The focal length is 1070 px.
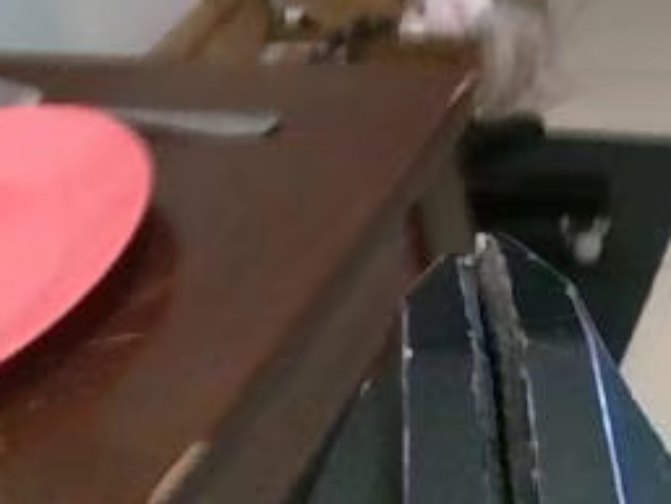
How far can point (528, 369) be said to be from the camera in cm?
8.3

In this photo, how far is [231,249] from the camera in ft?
1.24

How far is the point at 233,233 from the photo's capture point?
388 millimetres

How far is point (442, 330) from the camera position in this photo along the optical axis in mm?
90

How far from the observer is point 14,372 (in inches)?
13.67

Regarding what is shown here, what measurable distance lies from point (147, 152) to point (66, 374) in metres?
0.13

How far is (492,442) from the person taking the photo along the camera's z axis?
0.08 m

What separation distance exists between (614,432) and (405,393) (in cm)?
1.6

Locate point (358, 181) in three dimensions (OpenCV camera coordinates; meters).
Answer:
(0.009, -0.027, 0.401)

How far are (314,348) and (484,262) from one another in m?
0.26

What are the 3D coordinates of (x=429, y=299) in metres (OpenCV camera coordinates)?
(0.008, 0.004, 0.095)

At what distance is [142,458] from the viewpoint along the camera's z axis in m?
0.31

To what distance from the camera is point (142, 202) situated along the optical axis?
38.6 centimetres

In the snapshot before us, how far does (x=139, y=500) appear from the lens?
295mm

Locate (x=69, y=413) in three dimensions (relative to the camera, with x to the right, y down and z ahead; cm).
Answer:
(-7.8, 4.7, 32.6)
